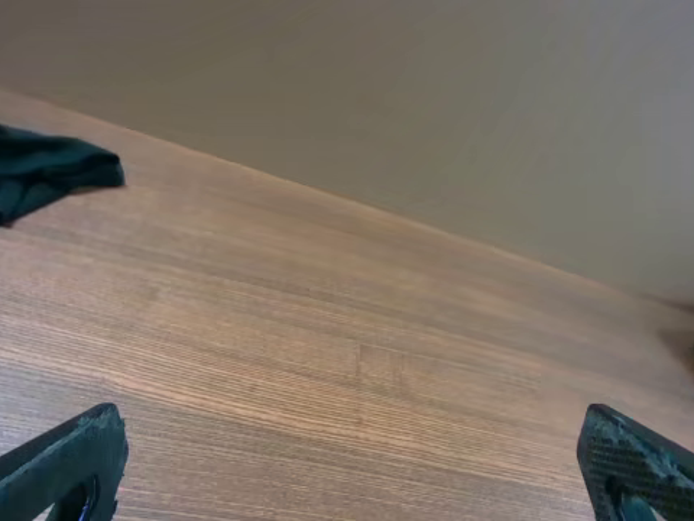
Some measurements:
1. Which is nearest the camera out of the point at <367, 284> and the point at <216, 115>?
The point at <367, 284>
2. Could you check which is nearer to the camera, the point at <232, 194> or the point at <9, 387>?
The point at <9, 387>
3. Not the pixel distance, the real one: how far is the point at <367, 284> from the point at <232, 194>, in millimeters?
Approx. 187 mm
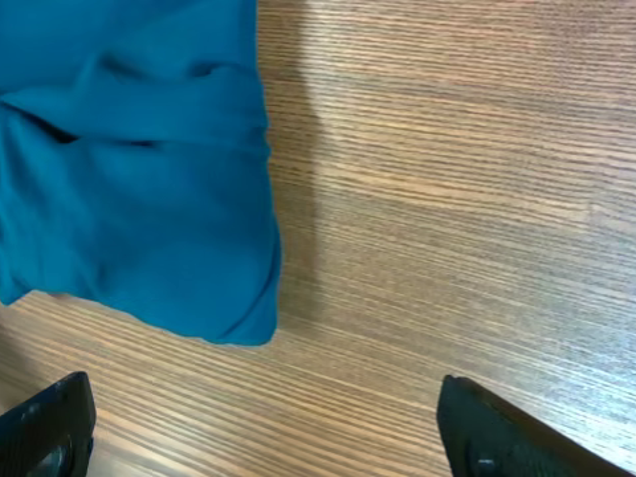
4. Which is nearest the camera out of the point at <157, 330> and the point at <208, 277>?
The point at <208, 277>
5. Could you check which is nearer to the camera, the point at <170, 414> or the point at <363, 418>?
The point at <363, 418>
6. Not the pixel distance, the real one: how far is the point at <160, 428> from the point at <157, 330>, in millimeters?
Approx. 89 mm
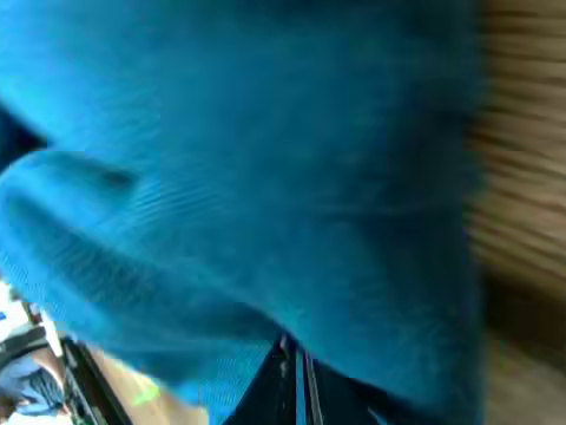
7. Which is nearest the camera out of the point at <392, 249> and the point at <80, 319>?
The point at <392, 249>
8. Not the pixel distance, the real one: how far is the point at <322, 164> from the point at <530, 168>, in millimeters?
Approx. 36 mm
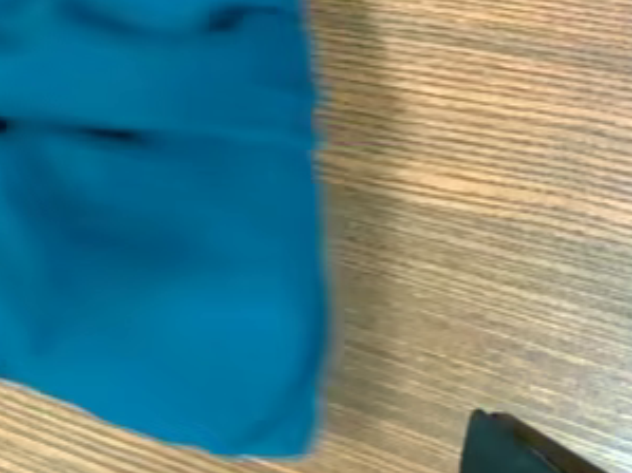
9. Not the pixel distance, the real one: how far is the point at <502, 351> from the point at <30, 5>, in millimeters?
Approx. 207 mm
